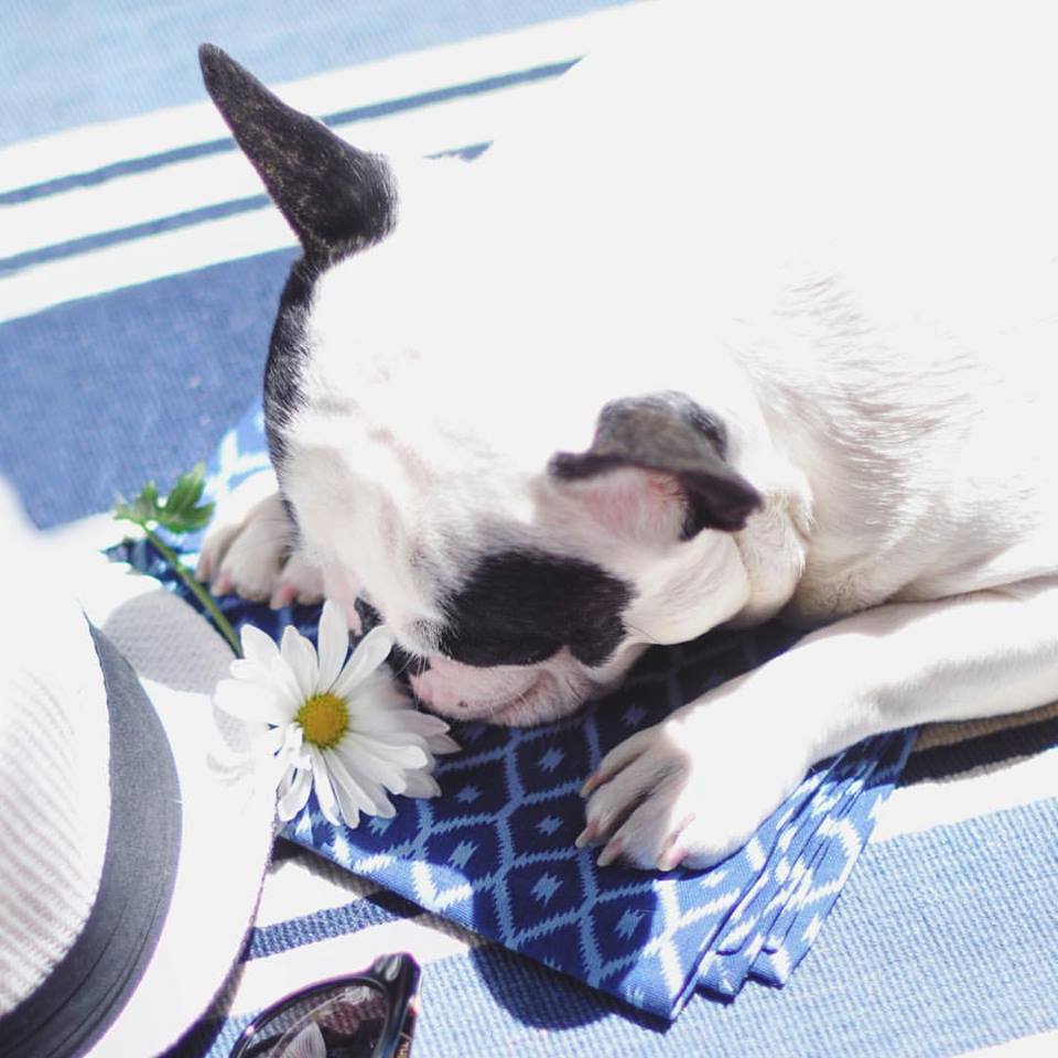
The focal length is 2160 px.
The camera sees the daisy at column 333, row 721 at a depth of 70.8 cm.
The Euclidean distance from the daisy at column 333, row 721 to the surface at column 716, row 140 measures 22.4 cm.
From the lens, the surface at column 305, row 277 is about 65.4 cm away.
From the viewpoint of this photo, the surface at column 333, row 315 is 63.7 cm away.
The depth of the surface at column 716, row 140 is 66.0 cm.
